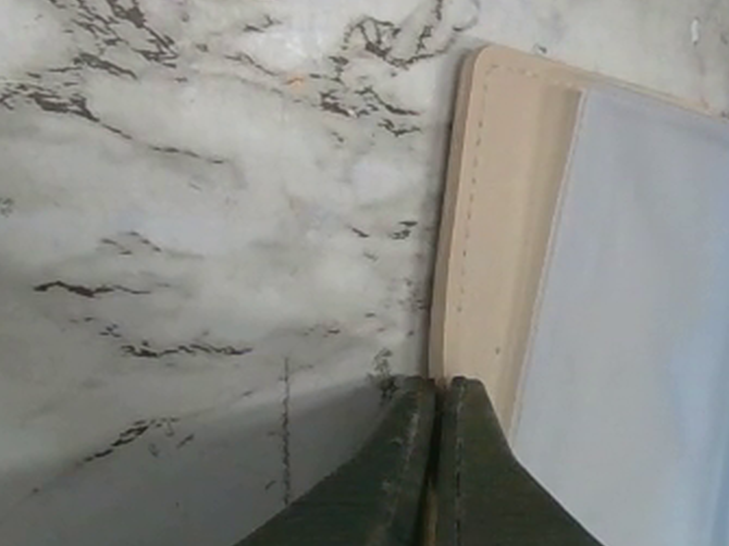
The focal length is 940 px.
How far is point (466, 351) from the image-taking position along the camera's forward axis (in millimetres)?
154

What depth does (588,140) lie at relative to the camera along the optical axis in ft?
0.532

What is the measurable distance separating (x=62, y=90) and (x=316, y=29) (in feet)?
0.119

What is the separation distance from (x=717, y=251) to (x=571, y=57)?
0.053 m

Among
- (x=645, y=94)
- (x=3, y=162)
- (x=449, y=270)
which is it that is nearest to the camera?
(x=3, y=162)

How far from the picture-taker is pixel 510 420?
0.161 metres

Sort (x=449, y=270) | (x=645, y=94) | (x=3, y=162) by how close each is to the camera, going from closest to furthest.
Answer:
1. (x=3, y=162)
2. (x=449, y=270)
3. (x=645, y=94)

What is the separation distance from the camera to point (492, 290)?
6.13 inches

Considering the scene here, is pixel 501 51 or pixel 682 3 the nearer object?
pixel 501 51

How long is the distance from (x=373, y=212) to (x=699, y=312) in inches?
3.09

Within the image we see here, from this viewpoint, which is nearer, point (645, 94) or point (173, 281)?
point (173, 281)

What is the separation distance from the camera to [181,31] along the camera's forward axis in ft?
0.411

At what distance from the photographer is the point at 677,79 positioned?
0.180 metres

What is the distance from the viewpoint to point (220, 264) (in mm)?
132

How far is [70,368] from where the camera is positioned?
12.2cm

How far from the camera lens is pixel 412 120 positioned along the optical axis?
0.146 metres

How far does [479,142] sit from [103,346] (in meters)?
0.065

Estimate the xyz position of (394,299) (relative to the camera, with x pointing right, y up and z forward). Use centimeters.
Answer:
(0.5, -0.4, 14.9)

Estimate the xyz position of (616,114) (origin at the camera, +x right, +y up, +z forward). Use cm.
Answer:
(4.6, 2.9, 16.5)

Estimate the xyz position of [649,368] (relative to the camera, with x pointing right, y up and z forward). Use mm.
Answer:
(56, -19, 178)

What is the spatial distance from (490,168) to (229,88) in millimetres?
45

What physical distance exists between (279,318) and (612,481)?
0.078 m

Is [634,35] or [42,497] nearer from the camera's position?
[42,497]
